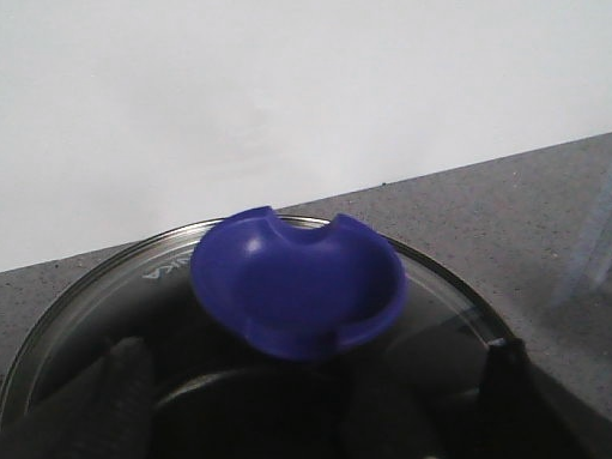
[request] I need to know which is nearer the camera, point (x=531, y=187) or point (x=437, y=411).
[reply] Point (x=437, y=411).
[request] How far does point (x=126, y=4) lie from the point of view of this shot? Round it.
[reply] 36 cm.
[request] Is point (x=181, y=412) further away from the camera than point (x=248, y=31)?
[reply] No.
[request] How far does the camera sit from point (x=446, y=312)? Round it.
[reply] 22 cm.
[request] how far point (x=531, y=187) from point (x=248, y=31)
Round it.
[reply] 32 cm.
